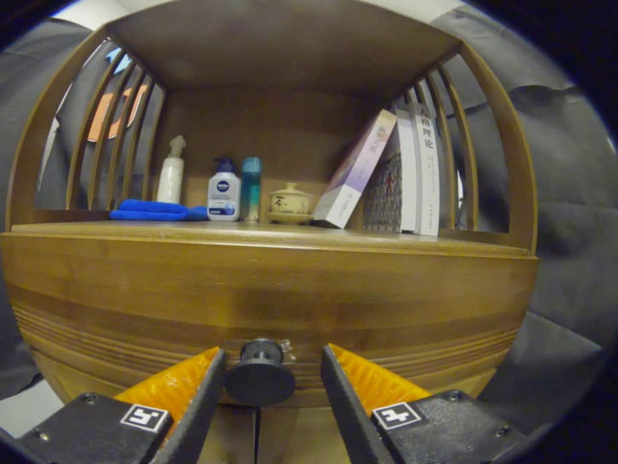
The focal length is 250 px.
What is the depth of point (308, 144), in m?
0.479
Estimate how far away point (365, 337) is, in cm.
15.2
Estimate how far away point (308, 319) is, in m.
0.149
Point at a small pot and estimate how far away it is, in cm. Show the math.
Location: (289, 199)
Edges: (270, 196), (310, 199)
Size in the image = sqrt((310 - 270)^2 + (199 - 196)^2) = 40 px
Actual size ≈ 7.1 cm
Distance from the camera = focal length * actual size / size in the image = 250 * 7.1 / 40 = 44.4 cm
